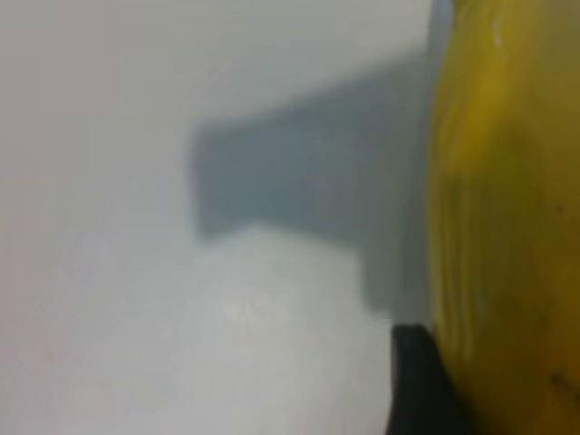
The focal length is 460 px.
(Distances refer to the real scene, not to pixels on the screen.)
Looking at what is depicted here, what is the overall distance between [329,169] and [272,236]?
0.080 ft

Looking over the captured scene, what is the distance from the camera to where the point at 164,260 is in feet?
0.421

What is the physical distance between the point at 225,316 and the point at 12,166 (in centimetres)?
6.8

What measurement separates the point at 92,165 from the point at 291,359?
7.6 centimetres

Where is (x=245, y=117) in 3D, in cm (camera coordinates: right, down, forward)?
(-1.3, -2.4, 12.2)

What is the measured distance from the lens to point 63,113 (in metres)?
0.119

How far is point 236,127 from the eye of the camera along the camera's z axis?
0.123 m

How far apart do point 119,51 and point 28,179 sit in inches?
1.61

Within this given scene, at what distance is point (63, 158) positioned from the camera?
0.396 ft

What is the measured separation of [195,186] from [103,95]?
3.2 cm

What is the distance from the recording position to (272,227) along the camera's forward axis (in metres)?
0.127

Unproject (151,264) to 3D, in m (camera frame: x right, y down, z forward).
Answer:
(-0.039, 0.016, 0.129)

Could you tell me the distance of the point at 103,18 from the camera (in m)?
0.117

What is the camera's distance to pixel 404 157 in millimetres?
124

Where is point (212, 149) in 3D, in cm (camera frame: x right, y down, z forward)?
(-2.1, -1.6, 12.4)

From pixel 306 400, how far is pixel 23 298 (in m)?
0.084

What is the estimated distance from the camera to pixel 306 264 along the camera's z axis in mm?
129

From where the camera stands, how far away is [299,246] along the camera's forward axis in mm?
128
